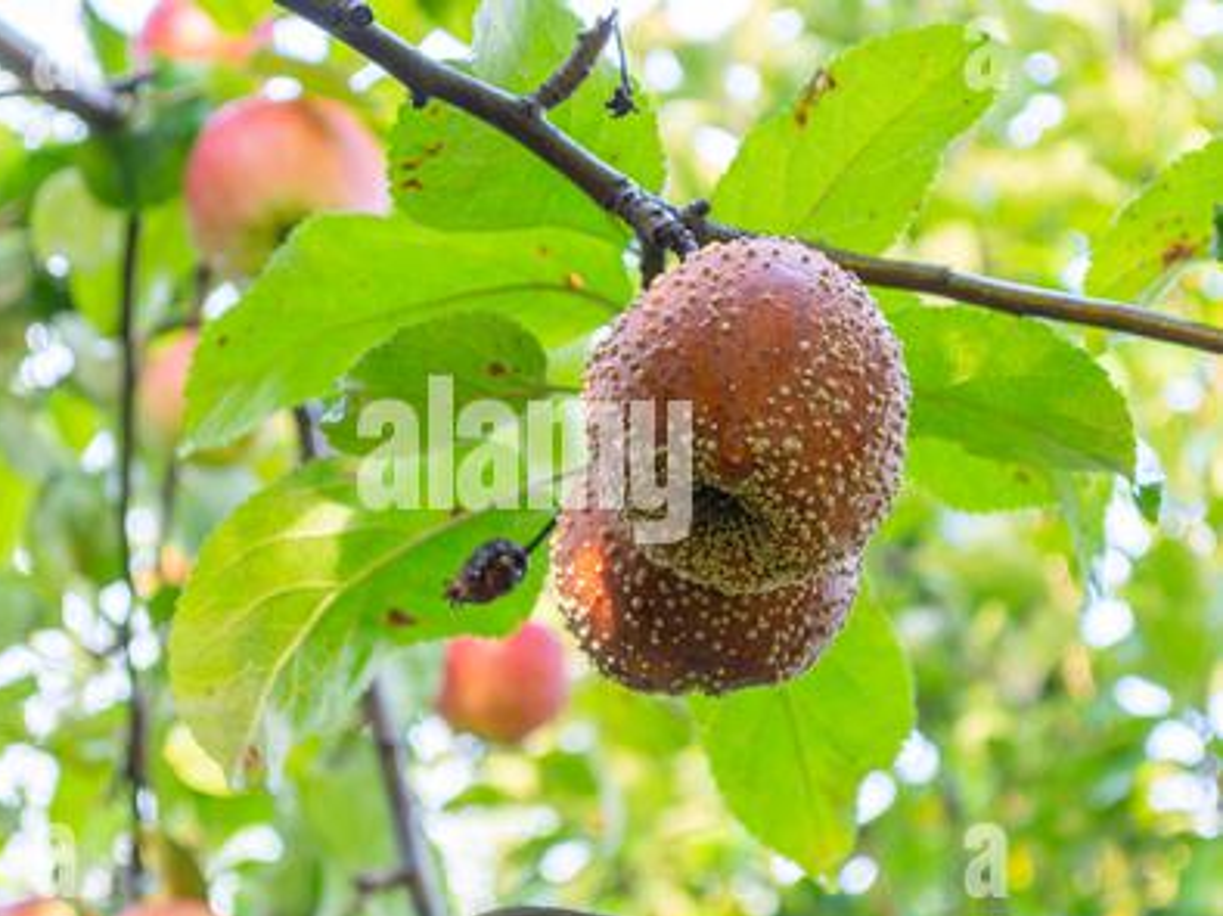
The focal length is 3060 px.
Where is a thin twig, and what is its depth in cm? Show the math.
Position in the image: (125, 554)
Edge pixels: (131, 212), (138, 895)
Size in pixels = √((138 − 131)² + (895 − 212)²) = 683 px
Real size ≈ 21.9 cm
Depth = focal length × real size / size in pixels = 3060 × 21.9 / 683 = 98.1 cm
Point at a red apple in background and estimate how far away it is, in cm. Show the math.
Position in the image: (277, 175)
Edge pixels: (190, 215), (367, 131)
Size in pixels = √((367 − 190)² + (215 − 131)²) = 196 px
Real size ≈ 6.1 cm
Depth = focal length × real size / size in pixels = 3060 × 6.1 / 196 = 95.2 cm
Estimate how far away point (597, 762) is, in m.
1.292
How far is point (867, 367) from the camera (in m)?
0.626
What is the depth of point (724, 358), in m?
0.623
